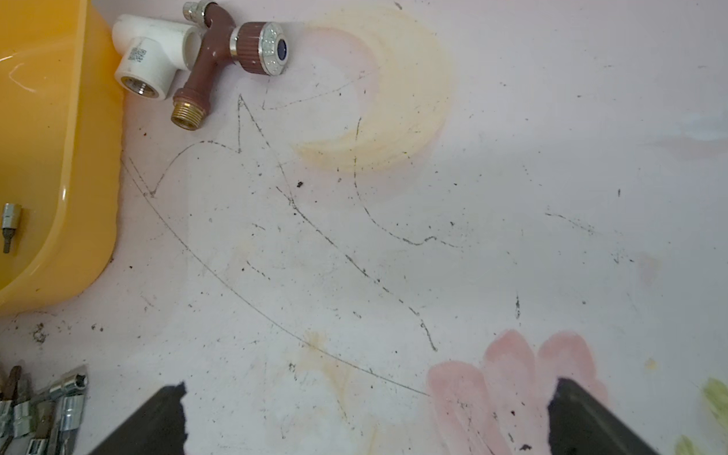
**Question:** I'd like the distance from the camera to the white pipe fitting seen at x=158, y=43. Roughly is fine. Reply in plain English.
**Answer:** Looking through the camera, the white pipe fitting seen at x=158, y=43 is about 29 centimetres away.

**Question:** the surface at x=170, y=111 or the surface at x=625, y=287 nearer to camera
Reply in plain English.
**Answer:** Looking at the surface at x=170, y=111 and the surface at x=625, y=287, what sits nearer the lens is the surface at x=625, y=287.

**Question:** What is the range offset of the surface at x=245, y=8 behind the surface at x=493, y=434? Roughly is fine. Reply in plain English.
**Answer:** Seen from the camera, the surface at x=245, y=8 lies further off than the surface at x=493, y=434 by about 9 centimetres.

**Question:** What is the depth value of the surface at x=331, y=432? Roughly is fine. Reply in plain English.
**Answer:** The camera is separated from the surface at x=331, y=432 by 25 centimetres.

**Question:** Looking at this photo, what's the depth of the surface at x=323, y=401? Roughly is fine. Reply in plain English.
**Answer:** Relative to the camera, the surface at x=323, y=401 sits at a depth of 25 centimetres.

